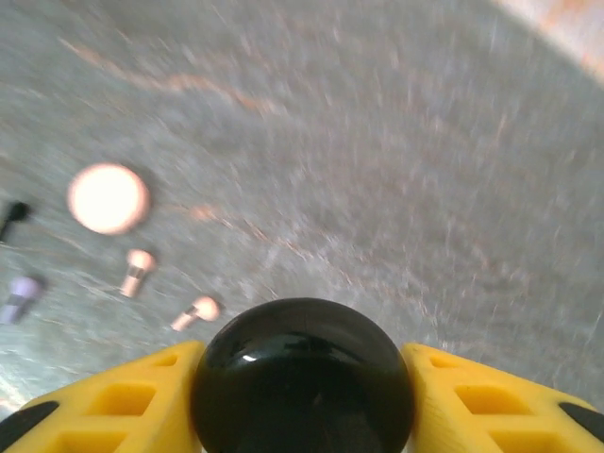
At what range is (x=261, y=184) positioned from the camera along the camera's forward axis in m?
0.288

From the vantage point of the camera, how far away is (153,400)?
0.214ft

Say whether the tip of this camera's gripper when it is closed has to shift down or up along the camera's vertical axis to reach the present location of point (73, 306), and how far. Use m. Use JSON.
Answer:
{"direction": "down", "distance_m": 0.022}

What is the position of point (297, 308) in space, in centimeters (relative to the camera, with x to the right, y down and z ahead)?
(-0.2, 1.8, 7.9)

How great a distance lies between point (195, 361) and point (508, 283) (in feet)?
0.917

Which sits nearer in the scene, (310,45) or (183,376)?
(183,376)

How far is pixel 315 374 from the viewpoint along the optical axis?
7.1 cm

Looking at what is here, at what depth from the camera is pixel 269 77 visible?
31.0 centimetres

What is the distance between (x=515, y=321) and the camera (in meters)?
0.284

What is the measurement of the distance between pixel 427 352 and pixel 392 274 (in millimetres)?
201

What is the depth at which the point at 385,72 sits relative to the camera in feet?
1.062

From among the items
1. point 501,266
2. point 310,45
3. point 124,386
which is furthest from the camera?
point 310,45

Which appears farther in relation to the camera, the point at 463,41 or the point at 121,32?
the point at 463,41

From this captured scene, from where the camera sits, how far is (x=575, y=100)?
13.35 inches

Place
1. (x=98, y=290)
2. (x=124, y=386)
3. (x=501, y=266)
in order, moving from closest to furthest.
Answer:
(x=124, y=386) → (x=98, y=290) → (x=501, y=266)

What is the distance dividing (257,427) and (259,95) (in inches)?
10.92

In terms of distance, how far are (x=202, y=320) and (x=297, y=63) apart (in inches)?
8.80

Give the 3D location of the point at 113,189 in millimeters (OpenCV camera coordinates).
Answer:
(-134, -24, 256)

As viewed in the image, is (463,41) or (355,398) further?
(463,41)

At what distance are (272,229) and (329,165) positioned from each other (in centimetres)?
7.0

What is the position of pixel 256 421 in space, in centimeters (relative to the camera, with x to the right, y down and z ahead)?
(-1.0, 3.9, 7.1)

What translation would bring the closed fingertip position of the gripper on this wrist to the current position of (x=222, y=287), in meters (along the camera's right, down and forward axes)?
(-0.061, 0.011, 0.173)

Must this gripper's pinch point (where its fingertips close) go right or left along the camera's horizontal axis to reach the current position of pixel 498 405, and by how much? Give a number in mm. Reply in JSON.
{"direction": "right", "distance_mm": 37}

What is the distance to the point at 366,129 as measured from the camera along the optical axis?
0.309 meters

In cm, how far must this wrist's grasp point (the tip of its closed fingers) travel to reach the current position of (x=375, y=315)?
19.0

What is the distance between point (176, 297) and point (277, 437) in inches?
8.23

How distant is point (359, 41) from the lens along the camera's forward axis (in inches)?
12.94
